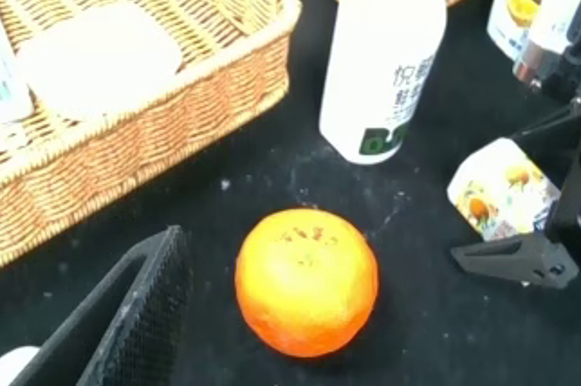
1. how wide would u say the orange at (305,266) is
Just about 2.7 inches.
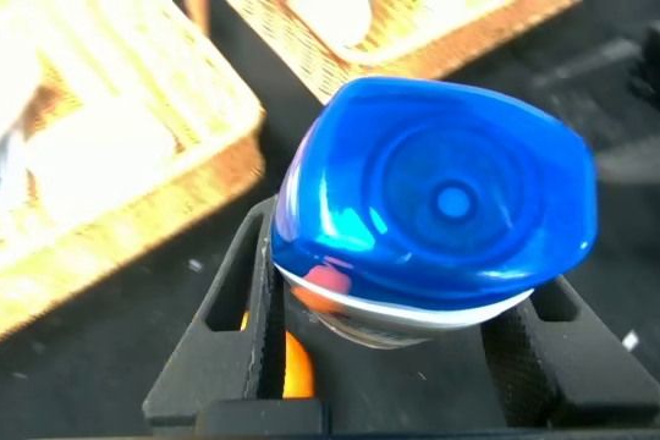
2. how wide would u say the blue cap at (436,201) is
Just about 2.0 inches.
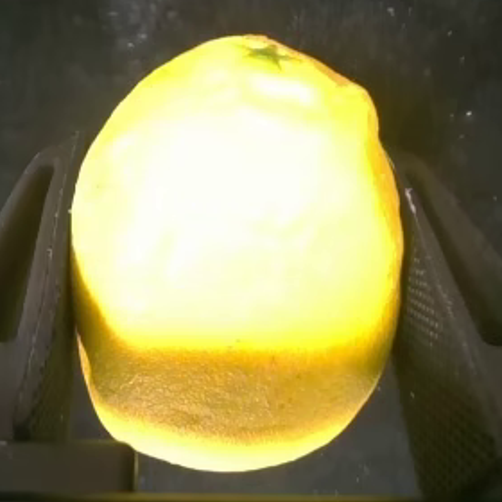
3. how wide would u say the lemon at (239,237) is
Just about 2.3 inches.
